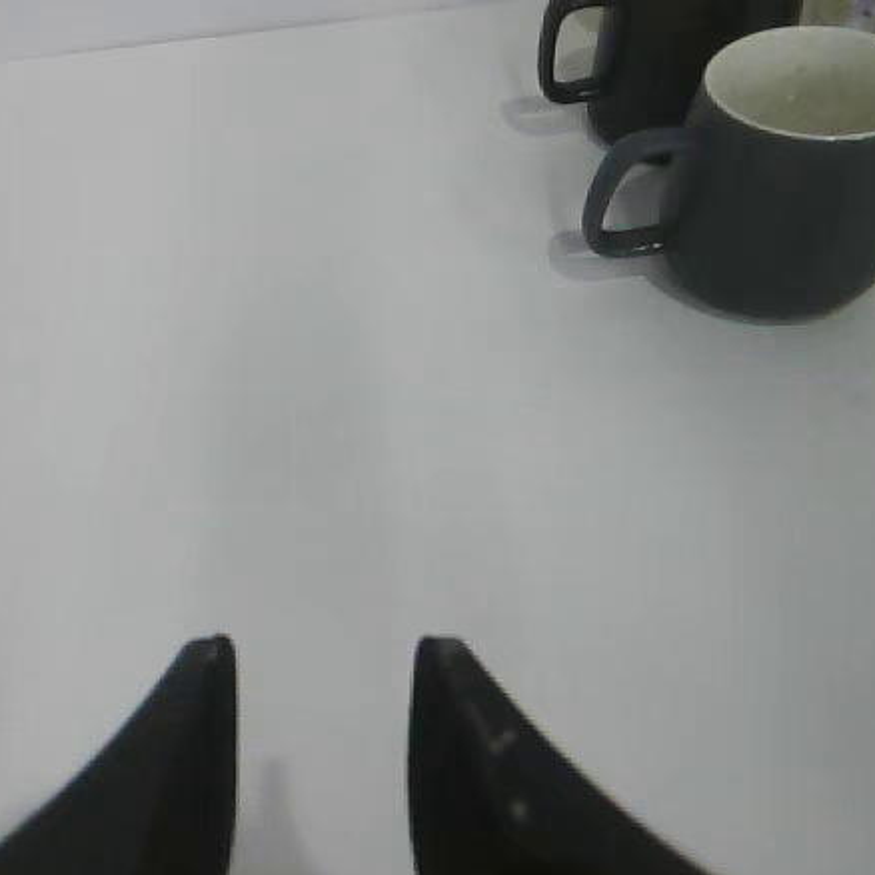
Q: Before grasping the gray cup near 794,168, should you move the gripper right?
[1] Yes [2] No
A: 1
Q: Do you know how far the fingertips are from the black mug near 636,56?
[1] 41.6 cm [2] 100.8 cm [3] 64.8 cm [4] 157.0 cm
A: 1
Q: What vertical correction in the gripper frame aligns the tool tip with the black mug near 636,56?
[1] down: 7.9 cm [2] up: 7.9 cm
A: 2
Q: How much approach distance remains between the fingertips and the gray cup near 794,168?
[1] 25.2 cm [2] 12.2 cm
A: 1
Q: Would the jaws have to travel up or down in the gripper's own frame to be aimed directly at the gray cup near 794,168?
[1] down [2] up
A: 2
